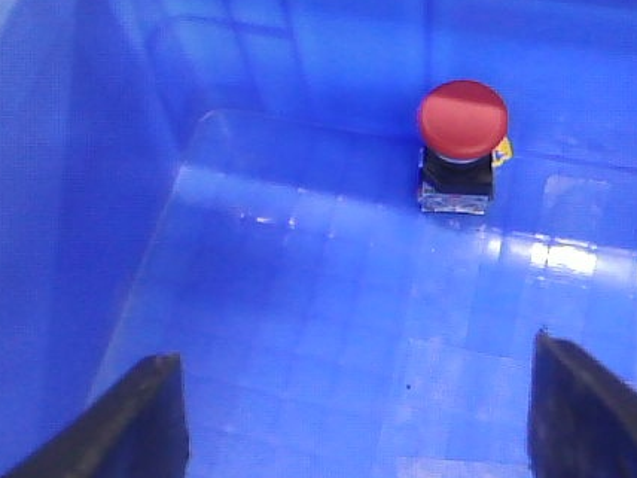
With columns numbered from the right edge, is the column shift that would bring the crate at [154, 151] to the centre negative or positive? Negative
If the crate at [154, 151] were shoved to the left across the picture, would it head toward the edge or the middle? The edge
